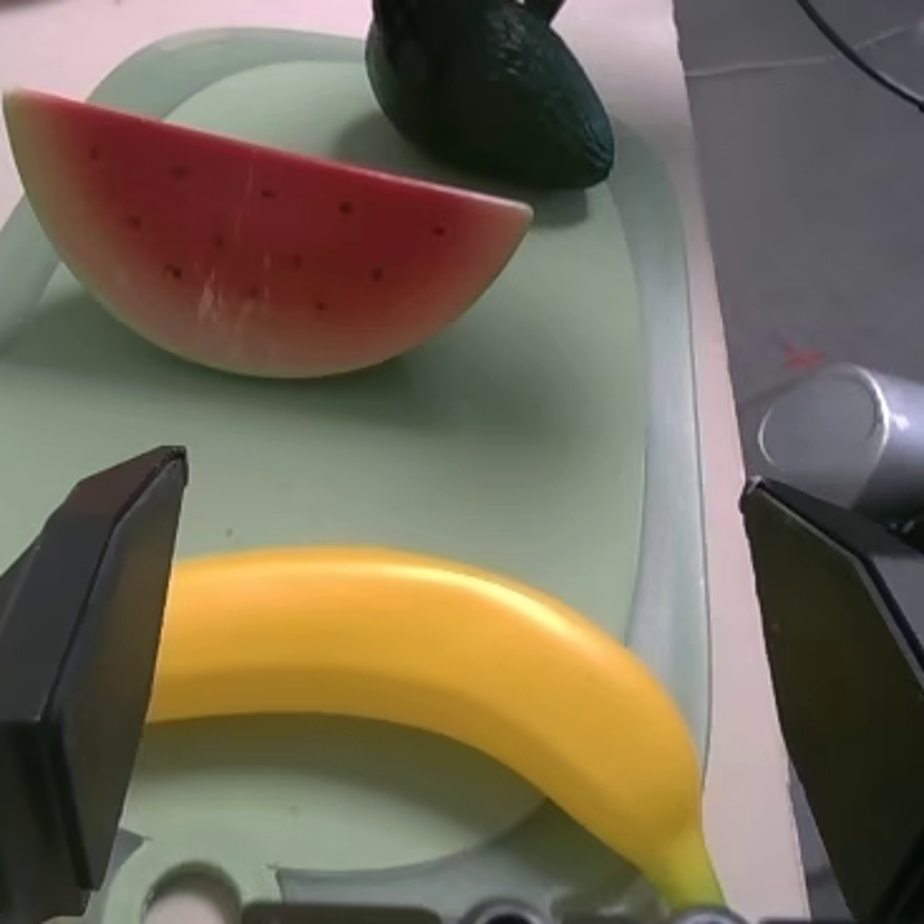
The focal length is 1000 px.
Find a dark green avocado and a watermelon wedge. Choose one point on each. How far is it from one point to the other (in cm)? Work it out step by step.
Dark green avocado: pixel (514, 114), depth ≈ 32.8 cm
Watermelon wedge: pixel (258, 260), depth ≈ 25.1 cm
Gap in the image plane ≈ 9.8 cm
Depth gap = 32.8 - 25.1 = 7.7 cm
Total distance = √(gap in the image plane² + depth gap²) = √(9.8² + 7.7²) = 12.5 cm
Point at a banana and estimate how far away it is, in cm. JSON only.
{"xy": [451, 650], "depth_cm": 20.0}
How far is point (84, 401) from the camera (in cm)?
26.6
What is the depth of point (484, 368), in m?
0.292
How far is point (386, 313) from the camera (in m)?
0.256
